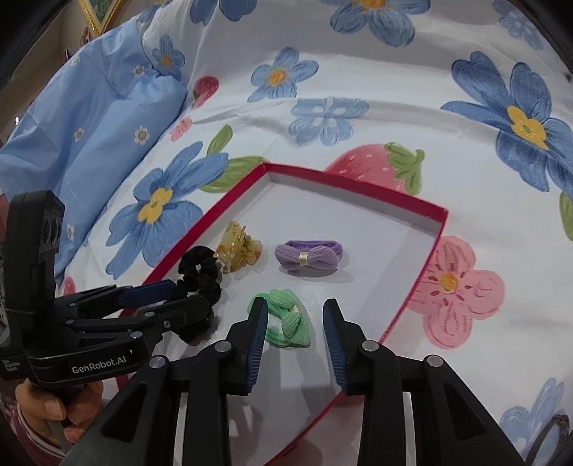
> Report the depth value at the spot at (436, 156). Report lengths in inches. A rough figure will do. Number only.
7
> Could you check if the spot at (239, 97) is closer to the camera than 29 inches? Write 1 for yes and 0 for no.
1
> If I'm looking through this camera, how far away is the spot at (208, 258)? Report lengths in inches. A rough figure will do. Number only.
8
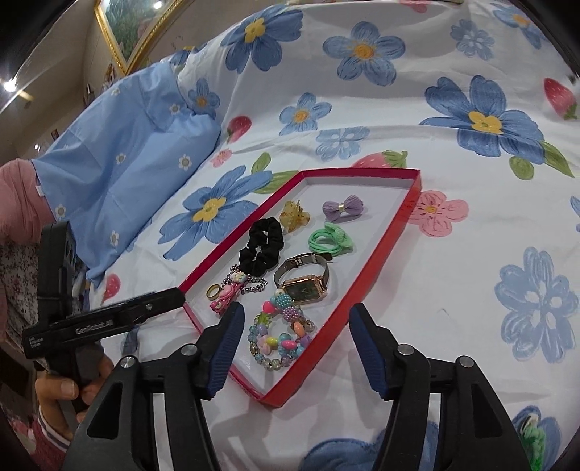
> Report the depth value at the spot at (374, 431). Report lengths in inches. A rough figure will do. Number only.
4
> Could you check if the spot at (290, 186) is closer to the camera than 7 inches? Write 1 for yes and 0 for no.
0
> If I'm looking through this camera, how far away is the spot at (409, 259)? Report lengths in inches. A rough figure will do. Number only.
7
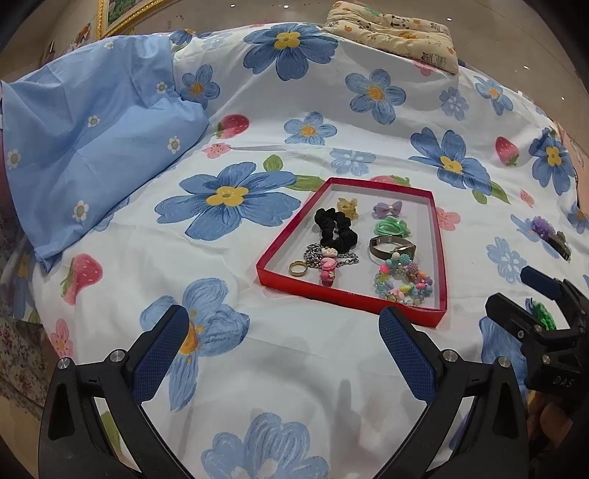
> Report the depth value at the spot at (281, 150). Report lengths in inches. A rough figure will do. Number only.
22
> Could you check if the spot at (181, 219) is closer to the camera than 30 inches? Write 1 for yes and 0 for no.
1
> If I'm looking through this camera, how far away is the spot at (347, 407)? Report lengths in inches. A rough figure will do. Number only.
5
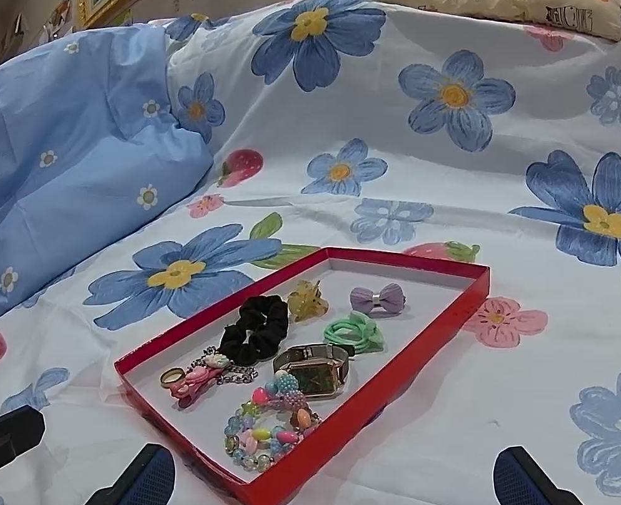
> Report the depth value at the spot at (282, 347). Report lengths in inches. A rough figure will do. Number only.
13
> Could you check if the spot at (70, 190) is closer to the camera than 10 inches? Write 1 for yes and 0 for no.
0
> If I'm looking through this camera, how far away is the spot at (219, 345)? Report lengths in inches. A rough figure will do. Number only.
13
